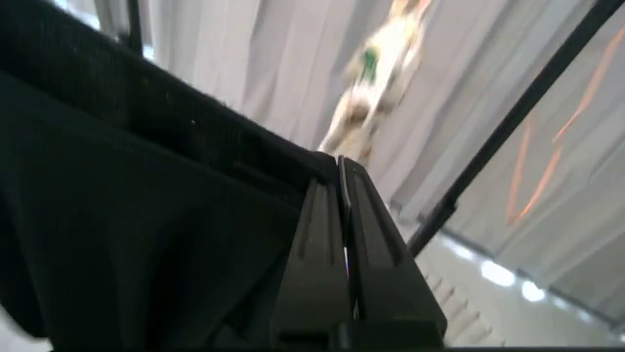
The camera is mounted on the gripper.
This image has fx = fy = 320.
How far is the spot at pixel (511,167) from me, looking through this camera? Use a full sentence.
From where the picture was taken, the spot at pixel (511,167) is about 126cm away.

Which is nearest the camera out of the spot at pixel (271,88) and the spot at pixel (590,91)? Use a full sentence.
In this photo, of the spot at pixel (271,88) and the spot at pixel (590,91), the one closer to the camera is the spot at pixel (590,91).

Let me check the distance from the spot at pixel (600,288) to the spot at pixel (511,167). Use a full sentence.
The vector from the spot at pixel (600,288) to the spot at pixel (511,167) has a length of 70cm.

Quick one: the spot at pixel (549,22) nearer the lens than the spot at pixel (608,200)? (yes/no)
Yes.

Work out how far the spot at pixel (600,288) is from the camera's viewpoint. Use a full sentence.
Looking through the camera, the spot at pixel (600,288) is about 136cm away.

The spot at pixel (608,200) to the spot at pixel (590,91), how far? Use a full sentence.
The actual distance between the spot at pixel (608,200) and the spot at pixel (590,91) is close to 44cm.

